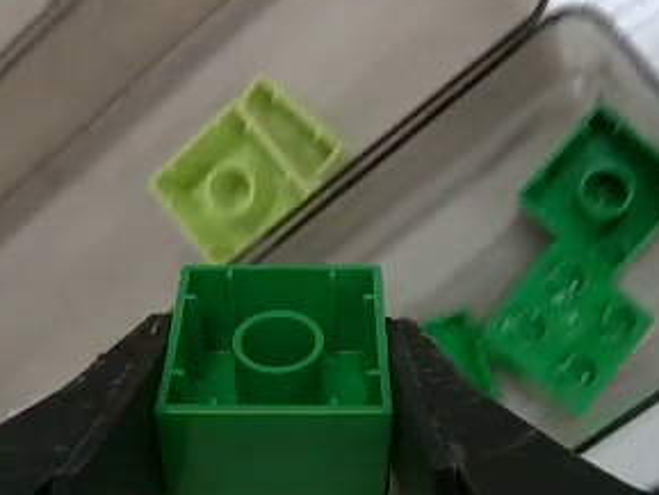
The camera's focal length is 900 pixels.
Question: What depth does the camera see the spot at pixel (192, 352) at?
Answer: 13.2 cm

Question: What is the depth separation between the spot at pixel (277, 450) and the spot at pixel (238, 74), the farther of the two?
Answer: 15.2 cm

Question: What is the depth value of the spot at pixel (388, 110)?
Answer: 25.8 cm

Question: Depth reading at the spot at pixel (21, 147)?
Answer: 27.8 cm

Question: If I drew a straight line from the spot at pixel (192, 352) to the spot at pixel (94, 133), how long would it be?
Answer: 17.0 cm

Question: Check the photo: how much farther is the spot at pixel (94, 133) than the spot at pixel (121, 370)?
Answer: 16.7 cm

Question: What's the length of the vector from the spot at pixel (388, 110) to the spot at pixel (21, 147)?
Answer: 11.6 cm

